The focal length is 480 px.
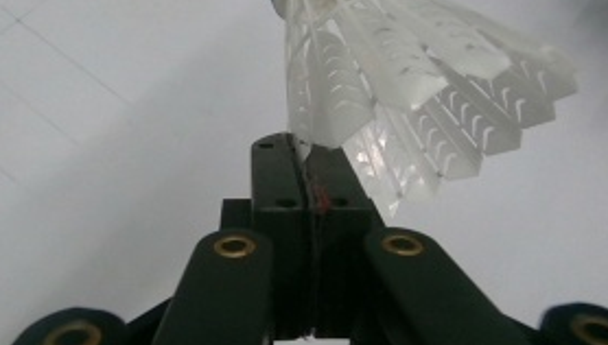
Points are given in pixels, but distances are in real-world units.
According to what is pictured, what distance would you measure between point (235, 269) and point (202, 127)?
0.540 ft

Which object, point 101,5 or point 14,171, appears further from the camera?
point 101,5

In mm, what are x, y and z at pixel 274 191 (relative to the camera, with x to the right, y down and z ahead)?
(-6, 4, 93)

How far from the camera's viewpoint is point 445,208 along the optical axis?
0.798 ft

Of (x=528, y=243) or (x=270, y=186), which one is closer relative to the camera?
(x=270, y=186)

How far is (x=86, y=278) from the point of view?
188 mm

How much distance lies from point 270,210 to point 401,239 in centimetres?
2.4

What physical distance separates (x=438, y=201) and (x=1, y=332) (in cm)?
20.4

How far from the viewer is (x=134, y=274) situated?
7.61 inches

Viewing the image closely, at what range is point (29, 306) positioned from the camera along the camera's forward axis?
0.584ft

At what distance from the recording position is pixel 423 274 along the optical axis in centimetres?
7.4

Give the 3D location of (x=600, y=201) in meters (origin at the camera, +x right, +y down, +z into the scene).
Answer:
(0.160, 0.017, 0.268)

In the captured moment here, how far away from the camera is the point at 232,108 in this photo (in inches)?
9.35

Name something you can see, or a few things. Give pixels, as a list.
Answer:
- shuttlecock (394, 62)

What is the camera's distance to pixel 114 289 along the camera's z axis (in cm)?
18.9

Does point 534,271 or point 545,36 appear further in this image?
point 545,36

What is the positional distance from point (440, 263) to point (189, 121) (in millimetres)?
175

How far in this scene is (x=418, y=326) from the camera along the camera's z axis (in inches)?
2.45
